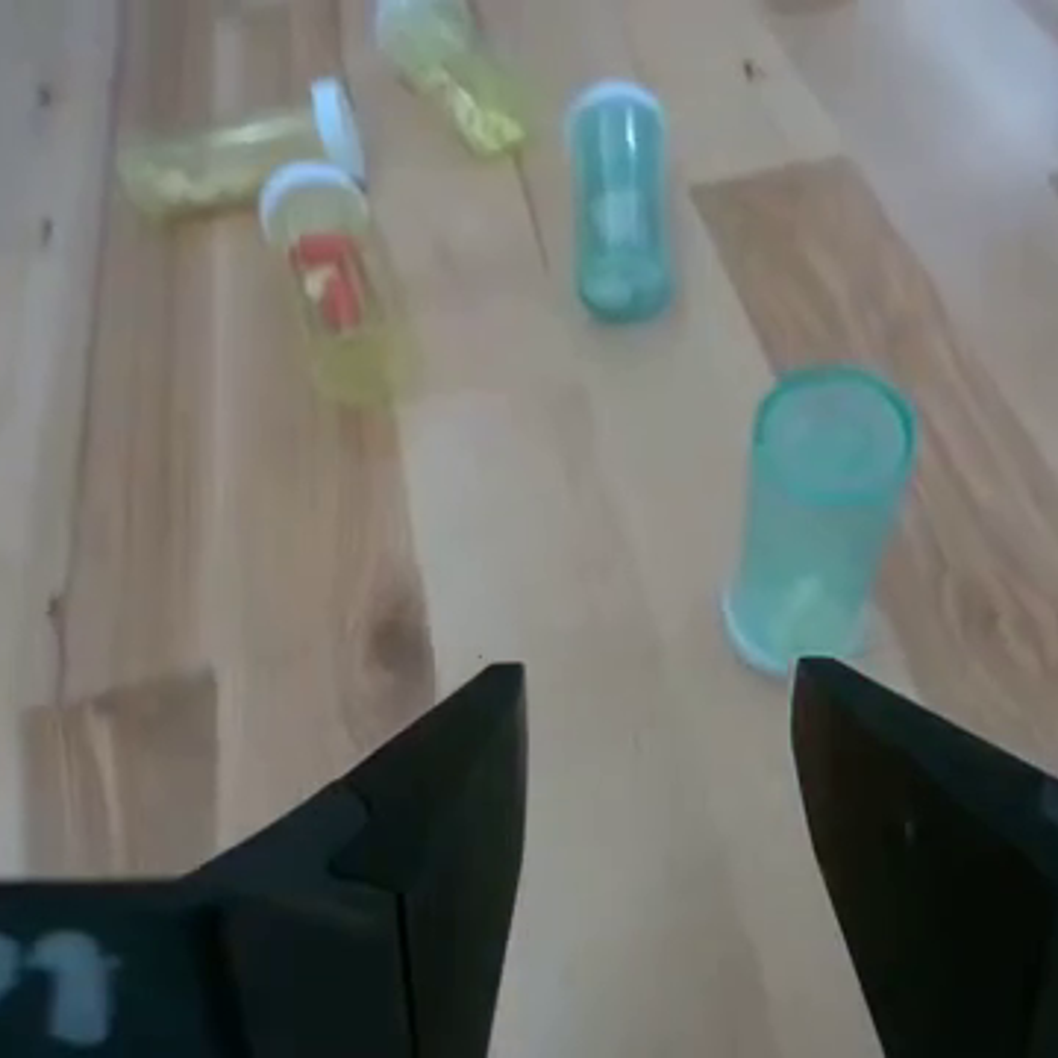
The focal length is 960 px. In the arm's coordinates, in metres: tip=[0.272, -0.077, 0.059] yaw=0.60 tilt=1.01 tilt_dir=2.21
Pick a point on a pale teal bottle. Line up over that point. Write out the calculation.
Pale teal bottle: pixel (612, 121)
Where the gripper would land: (672, 886)
Error right in the picture: about -0.004 m
Error up in the picture: about 0.182 m
Picture right, in the arm's axes = (cos(yaw), sin(yaw)) = (cos(0.60), sin(0.60)) = (0.825, 0.565)
Picture up, in the arm's axes = (-sin(yaw), cos(yaw)) = (-0.565, 0.825)
Move = error right * picture right + error up * picture up = -0.004 * (0.825, 0.565) + 0.182 * (-0.565, 0.825) = (-0.106, 0.148) m
New position = tip + move = (0.272, -0.077) + (-0.106, 0.148) = (0.166, 0.071) m
Length of the move = sqrt((-0.106)^2 + 0.148^2) = 0.182 m
Already lined up (within 0.02 m)? 0.182 >= 0.02, so no
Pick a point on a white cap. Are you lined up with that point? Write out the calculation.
White cap: pixel (336, 130)
Where the gripper would land: (672, 886)
Error right in the picture: about -0.077 m
Error up in the picture: about 0.190 m
Picture right, in the arm's axes = (cos(yaw), sin(yaw)) = (cos(0.60), sin(0.60)) = (0.825, 0.565)
Picture up, in the arm's axes = (-sin(yaw), cos(yaw)) = (-0.565, 0.825)
Move = error right * picture right + error up * picture up = -0.077 * (0.825, 0.565) + 0.190 * (-0.565, 0.825) = (-0.171, 0.113) m
New position = tip + move = (0.272, -0.077) + (-0.171, 0.113) = (0.101, 0.036) m
Length of the move = sqrt((-0.171)^2 + 0.113^2) = 0.205 m
Lined up (within 0.02 m)? 0.205 >= 0.02, so no
